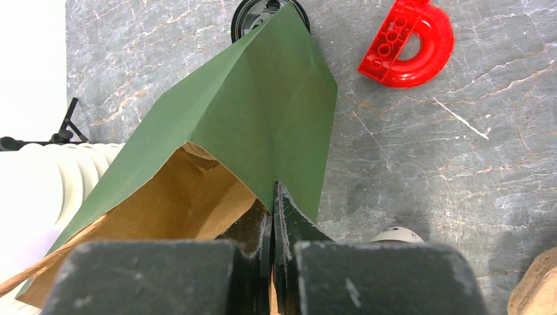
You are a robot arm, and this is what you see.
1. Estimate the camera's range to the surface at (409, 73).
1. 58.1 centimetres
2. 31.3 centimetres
2
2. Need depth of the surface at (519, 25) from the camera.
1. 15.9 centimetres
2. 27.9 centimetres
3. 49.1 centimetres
2
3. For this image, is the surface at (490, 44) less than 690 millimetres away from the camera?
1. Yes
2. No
1
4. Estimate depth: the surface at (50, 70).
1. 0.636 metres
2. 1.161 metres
1
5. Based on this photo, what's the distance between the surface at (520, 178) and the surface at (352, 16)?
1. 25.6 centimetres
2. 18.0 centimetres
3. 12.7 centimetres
1
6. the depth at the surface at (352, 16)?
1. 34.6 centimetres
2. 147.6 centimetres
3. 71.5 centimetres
1
